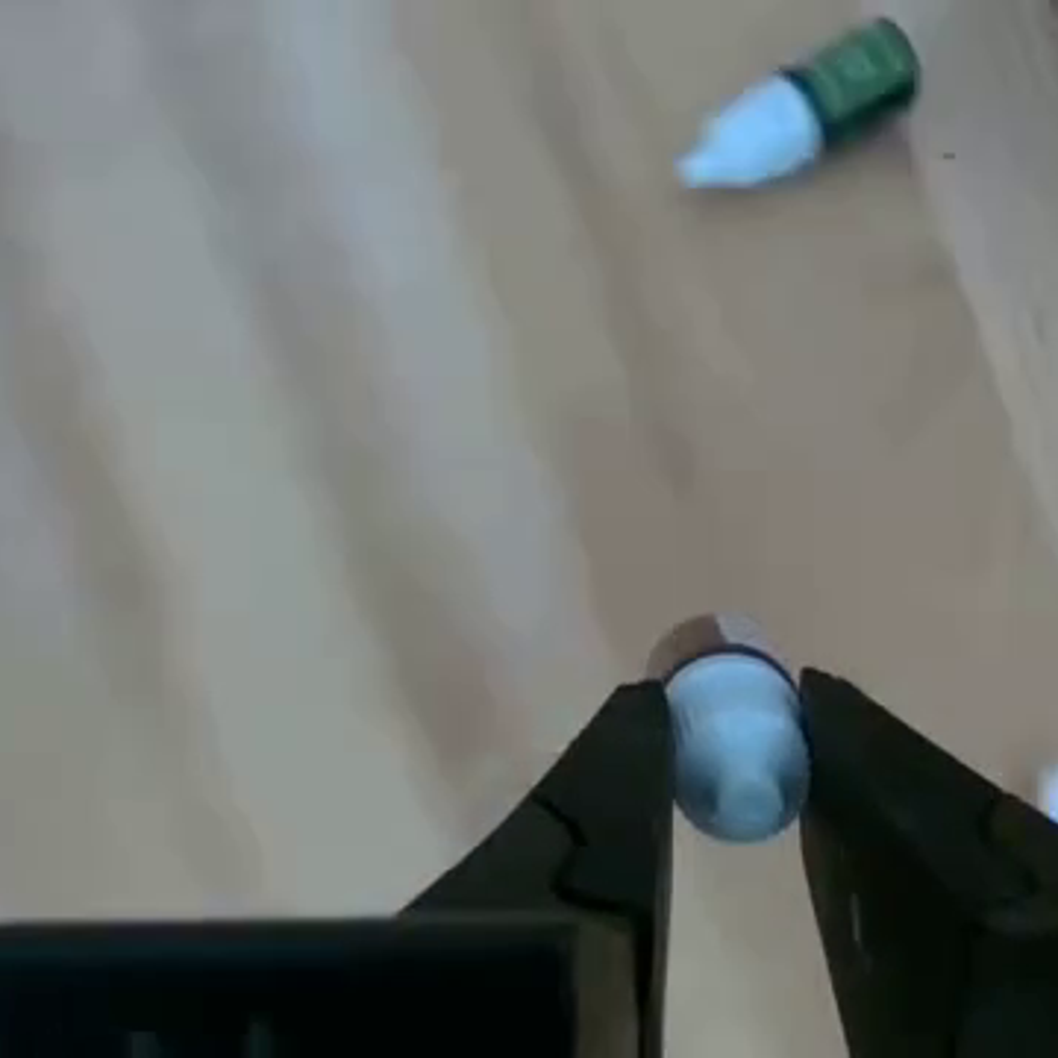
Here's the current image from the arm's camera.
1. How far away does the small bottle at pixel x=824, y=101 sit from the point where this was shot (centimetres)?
18 centimetres
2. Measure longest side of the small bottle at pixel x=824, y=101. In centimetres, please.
5 centimetres
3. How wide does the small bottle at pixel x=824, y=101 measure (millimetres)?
17 millimetres
